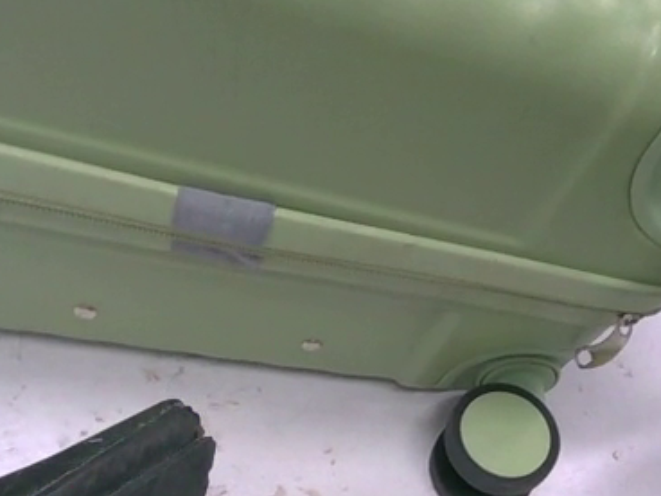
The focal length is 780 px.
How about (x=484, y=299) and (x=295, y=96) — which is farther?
(x=484, y=299)

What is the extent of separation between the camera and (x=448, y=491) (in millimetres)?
374

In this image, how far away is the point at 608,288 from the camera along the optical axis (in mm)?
303

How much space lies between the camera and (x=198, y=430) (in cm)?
14.9

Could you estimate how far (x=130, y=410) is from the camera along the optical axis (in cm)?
36.7

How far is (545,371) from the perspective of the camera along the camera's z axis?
1.243 feet

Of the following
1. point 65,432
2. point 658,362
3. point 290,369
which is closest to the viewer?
point 65,432

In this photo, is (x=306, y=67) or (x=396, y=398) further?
(x=396, y=398)

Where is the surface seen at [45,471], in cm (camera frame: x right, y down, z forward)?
(-3.8, 3.1, 11.1)

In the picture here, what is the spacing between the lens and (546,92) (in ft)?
0.760

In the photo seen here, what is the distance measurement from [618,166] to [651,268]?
2.51 inches

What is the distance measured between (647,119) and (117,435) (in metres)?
0.190

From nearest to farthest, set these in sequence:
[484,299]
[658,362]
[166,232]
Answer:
[166,232]
[484,299]
[658,362]

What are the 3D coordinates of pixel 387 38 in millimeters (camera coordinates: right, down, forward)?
(16, -55, 213)

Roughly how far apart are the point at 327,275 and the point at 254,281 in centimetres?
3.1

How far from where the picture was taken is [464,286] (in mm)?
304

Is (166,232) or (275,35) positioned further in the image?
(166,232)

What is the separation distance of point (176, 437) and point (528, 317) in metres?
0.228

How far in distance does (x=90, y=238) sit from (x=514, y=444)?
0.671 feet

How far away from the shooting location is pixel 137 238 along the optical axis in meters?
0.279

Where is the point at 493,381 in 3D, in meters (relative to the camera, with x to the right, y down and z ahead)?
(0.082, 0.067, 0.380)

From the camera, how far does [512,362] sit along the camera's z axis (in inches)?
14.64

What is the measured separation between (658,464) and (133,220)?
1.102 feet
